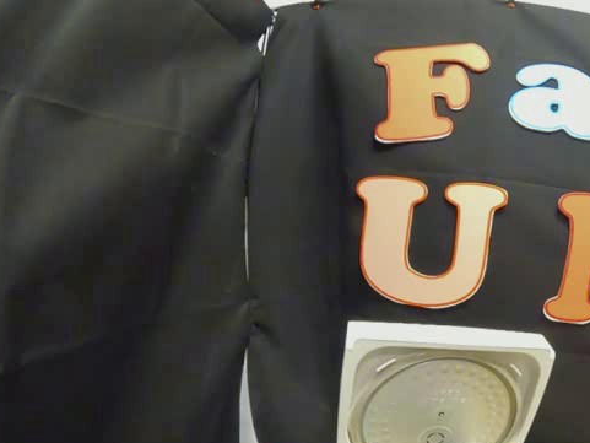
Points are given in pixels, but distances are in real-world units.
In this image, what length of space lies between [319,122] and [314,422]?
89.1cm

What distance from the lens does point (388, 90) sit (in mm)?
940

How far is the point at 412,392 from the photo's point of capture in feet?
1.234

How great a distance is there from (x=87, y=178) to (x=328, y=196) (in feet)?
1.905

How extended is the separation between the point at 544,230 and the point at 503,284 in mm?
161

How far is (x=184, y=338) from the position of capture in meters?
0.771

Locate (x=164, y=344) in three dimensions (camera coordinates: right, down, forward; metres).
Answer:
(-0.268, 0.256, 0.716)

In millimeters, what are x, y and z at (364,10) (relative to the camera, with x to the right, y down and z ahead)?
(156, -754, 1047)

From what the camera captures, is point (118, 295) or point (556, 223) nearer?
point (118, 295)

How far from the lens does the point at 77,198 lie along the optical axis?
54.0 cm

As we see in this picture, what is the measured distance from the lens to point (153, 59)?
68.9 centimetres

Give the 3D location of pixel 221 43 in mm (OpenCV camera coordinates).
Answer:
(-215, -522, 910)

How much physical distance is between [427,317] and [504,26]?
2.981 ft

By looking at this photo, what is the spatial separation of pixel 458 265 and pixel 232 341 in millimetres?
571

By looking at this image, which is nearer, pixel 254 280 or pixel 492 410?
pixel 492 410

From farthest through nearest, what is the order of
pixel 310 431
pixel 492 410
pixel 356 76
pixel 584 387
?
pixel 356 76
pixel 310 431
pixel 584 387
pixel 492 410

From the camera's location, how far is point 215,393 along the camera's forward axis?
0.834m

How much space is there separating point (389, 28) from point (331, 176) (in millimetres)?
531

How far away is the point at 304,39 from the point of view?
1.086m

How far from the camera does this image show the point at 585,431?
21.63 inches

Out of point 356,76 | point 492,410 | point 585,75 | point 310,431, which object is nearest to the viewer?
point 492,410

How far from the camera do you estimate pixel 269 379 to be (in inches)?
36.89

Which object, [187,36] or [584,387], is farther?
[187,36]
